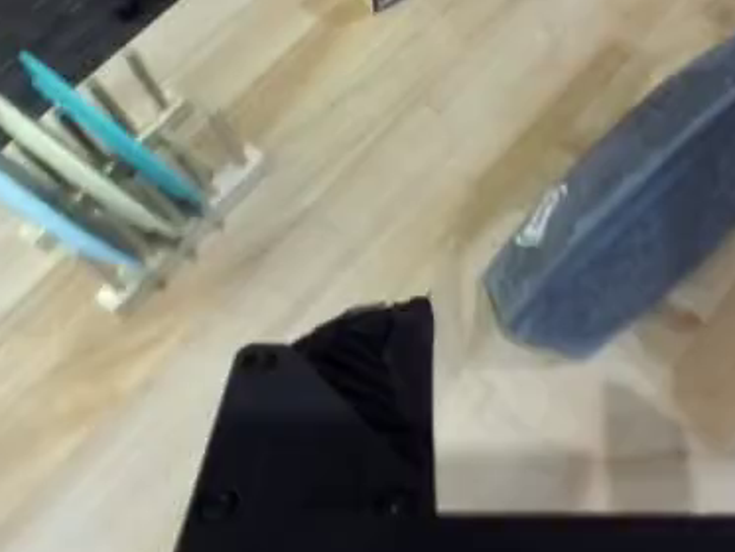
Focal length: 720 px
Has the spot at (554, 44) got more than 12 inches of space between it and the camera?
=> yes
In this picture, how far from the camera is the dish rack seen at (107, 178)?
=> roughly 13.6 inches
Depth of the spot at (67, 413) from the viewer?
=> roughly 16.3 inches
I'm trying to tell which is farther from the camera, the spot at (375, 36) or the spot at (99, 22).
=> the spot at (99, 22)
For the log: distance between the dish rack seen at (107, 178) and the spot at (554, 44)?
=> roughly 11.7 inches
